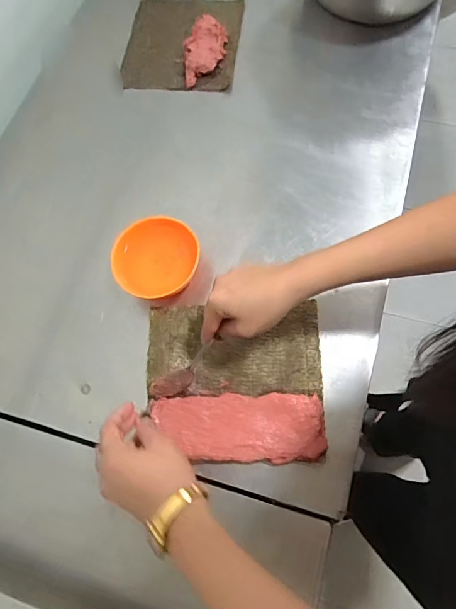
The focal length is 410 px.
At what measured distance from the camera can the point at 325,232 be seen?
531mm

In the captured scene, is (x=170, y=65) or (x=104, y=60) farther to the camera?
(x=104, y=60)

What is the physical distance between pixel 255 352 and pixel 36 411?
0.854 ft

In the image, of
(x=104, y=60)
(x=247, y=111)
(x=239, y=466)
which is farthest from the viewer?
(x=104, y=60)

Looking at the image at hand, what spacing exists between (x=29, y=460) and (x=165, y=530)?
24.7 cm

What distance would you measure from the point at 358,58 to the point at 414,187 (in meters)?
0.83

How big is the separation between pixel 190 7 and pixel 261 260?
1.540 feet

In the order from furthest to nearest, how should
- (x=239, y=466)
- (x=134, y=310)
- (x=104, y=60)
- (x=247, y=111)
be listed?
(x=104, y=60) > (x=247, y=111) > (x=134, y=310) > (x=239, y=466)

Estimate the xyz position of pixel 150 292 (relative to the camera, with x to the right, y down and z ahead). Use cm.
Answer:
(-9.5, -1.8, 53.1)

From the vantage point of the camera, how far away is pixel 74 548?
0.47m

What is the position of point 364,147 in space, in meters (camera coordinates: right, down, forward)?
(0.196, -0.224, 0.558)

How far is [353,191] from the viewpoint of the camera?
546mm

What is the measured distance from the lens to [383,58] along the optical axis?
602 millimetres

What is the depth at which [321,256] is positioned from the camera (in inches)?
14.84

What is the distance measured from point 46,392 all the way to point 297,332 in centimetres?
30.3

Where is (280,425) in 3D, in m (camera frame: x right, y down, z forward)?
(0.060, 0.129, 0.457)

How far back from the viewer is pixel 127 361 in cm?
50.8

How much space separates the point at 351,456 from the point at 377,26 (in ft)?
2.13

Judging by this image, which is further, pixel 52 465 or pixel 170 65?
pixel 170 65

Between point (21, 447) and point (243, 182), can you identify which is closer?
point (21, 447)

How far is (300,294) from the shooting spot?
0.38m

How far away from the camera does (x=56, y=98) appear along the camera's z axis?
0.66 meters

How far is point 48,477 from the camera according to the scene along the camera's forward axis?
1.610 feet
